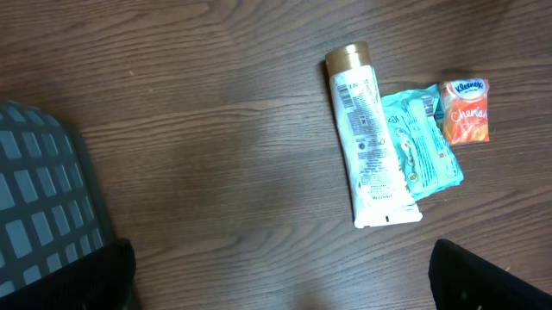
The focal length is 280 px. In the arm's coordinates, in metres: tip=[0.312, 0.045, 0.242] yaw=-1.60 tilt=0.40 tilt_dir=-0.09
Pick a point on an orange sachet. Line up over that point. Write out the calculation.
Orange sachet: pixel (462, 121)
Where the gripper would land: (270, 172)
Gap right in the picture ≈ 0.215 m
Gap up in the picture ≈ 0.062 m
Picture right, in the arm's axes = (cos(yaw), sin(yaw)) = (cos(-1.60), sin(-1.60)) = (-0.029, -1.000)
Picture up, in the arm's axes = (-sin(yaw), cos(yaw)) = (1.000, -0.029)
Move = gap right × picture right + gap up × picture up = 0.215 × (-0.029, -1.000) + 0.062 × (1.000, -0.029) = (0.056, -0.217) m
Goal = tip + move = (0.312, 0.045) + (0.056, -0.217) = (0.368, -0.172) m
Distance to move = √(0.056² + (-0.217)²) = 0.224 m
Lined up already (within 0.02 m)? 0.224 ≥ 0.02, so no
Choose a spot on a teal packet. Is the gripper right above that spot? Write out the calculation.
Teal packet: pixel (429, 166)
Where the gripper would land: (270, 172)
Gap right in the picture ≈ 0.182 m
Gap up in the picture ≈ 0.010 m
Picture right, in the arm's axes = (cos(yaw), sin(yaw)) = (cos(-1.60), sin(-1.60)) = (-0.029, -1.000)
Picture up, in the arm's axes = (-sin(yaw), cos(yaw)) = (1.000, -0.029)
Move = gap right × picture right + gap up × picture up = 0.182 × (-0.029, -1.000) + 0.010 × (1.000, -0.029) = (0.005, -0.182) m
Goal = tip + move = (0.312, 0.045) + (0.005, -0.182) = (0.317, -0.137) m
Distance to move = √(0.005² + (-0.182)²) = 0.182 m
Lined up (within 0.02 m)? 0.182 ≥ 0.02, so no
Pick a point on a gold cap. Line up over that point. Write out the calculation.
Gold cap: pixel (348, 57)
Where the gripper would land: (270, 172)
Gap right in the picture ≈ 0.080 m
Gap up in the picture ≈ 0.127 m
Picture right, in the arm's axes = (cos(yaw), sin(yaw)) = (cos(-1.60), sin(-1.60)) = (-0.029, -1.000)
Picture up, in the arm's axes = (-sin(yaw), cos(yaw)) = (1.000, -0.029)
Move = gap right × picture right + gap up × picture up = 0.080 × (-0.029, -1.000) + 0.127 × (1.000, -0.029) = (0.125, -0.084) m
Goal = tip + move = (0.312, 0.045) + (0.125, -0.084) = (0.437, -0.039) m
Distance to move = √(0.125² + (-0.084)²) = 0.151 m
Lined up already (within 0.02 m)? 0.151 ≥ 0.02, so no
